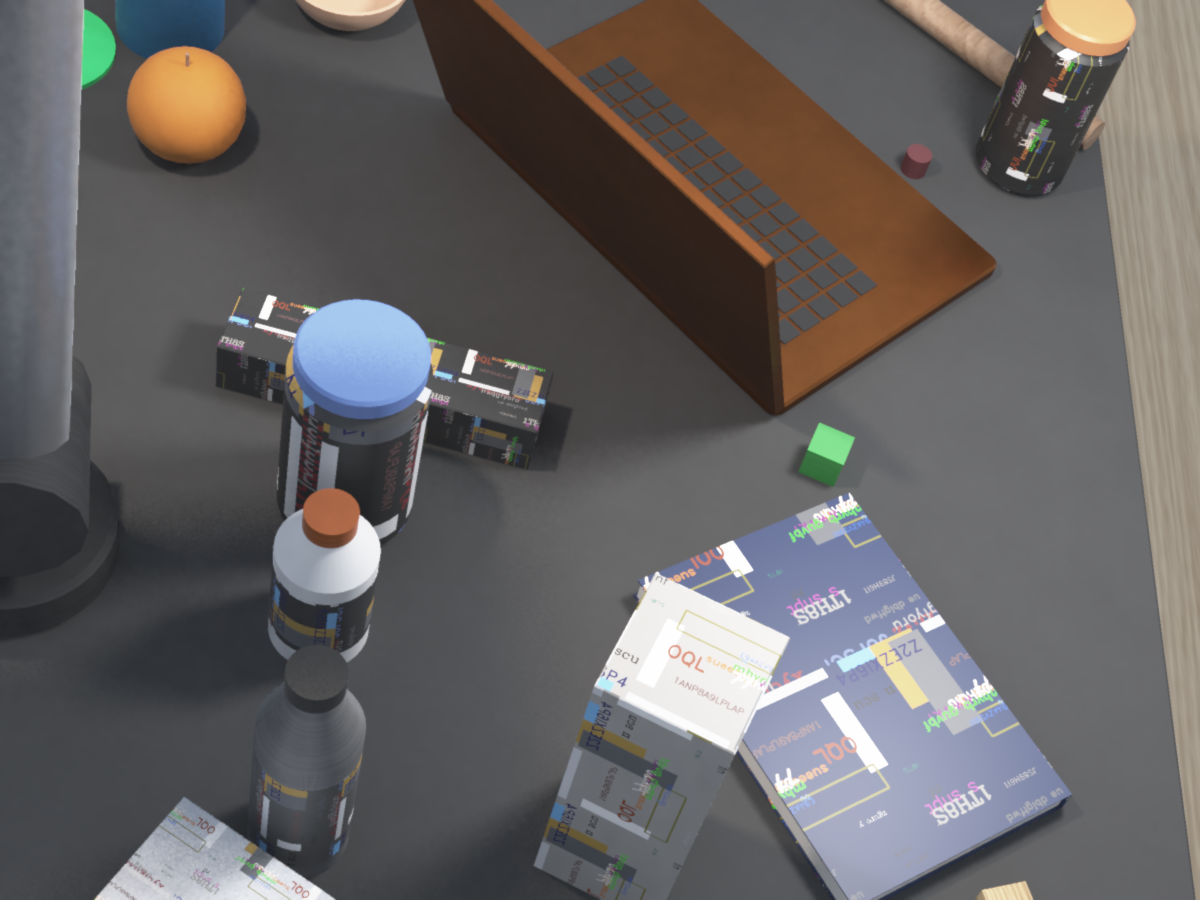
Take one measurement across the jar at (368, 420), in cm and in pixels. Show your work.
Physical size: about 7.9 cm
Edges: (283, 407), (424, 430)
Apparent size = sqrt((424 - 283)^2 + (430 - 407)^2) = 143 px
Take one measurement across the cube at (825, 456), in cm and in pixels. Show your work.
Physical size: about 3.4 cm
Edges: (816, 479), (836, 430)
Apparent size = sqrt((836 - 816)^2 + (479 - 430)^2) = 53 px
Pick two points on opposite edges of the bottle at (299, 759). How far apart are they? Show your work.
Physical size: about 5.2 cm
Edges: (253, 752), (359, 768)
Apparent size = sqrt((359 - 253)^2 + (768 - 752)^2) = 107 px
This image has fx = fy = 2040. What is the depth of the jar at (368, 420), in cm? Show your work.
Distance = focal length * physical size / apparent size = 2040 * 7.9 / 143 = 112.7 cm
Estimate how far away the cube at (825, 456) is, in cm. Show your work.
Distance = focal length * physical size / apparent size = 2040 * 3.4 / 53 = 130.9 cm
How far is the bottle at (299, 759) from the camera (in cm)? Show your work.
Distance = focal length * physical size / apparent size = 2040 * 5.2 / 107 = 99.1 cm
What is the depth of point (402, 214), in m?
1.373
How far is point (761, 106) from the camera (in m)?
1.478
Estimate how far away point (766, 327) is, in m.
1.198
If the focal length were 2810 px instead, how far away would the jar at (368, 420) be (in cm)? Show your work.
Distance = focal length * physical size / apparent size = 2810 * 7.9 / 143 = 155.2 cm
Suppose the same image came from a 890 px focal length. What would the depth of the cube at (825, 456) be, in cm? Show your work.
Distance = focal length * physical size / apparent size = 890 * 3.4 / 53 = 57.1 cm
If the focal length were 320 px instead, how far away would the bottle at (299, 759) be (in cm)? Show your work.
Distance = focal length * physical size / apparent size = 320 * 5.2 / 107 = 15.6 cm
